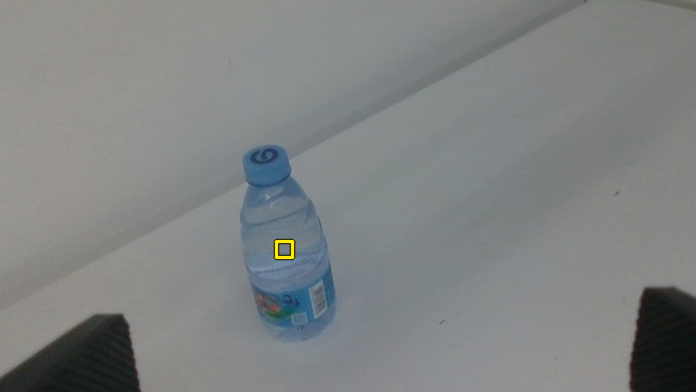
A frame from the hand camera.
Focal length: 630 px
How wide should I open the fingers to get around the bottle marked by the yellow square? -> ~0.060 m
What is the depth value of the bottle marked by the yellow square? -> ~0.459 m
